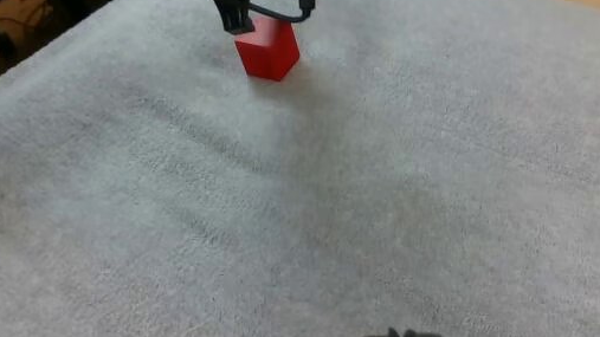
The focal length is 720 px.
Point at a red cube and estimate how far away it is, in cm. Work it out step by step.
Position in the image: (268, 50)
Edges: (256, 18), (281, 80)
Span in the image = sqrt((281 - 256)^2 + (80 - 18)^2) = 67 px
Real span ≈ 6.0 cm
Depth = focal length * real span / span in the image = 720 * 6.0 / 67 = 64.5 cm
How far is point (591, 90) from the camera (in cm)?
58.6
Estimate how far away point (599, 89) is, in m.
0.59
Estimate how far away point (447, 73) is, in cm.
62.8
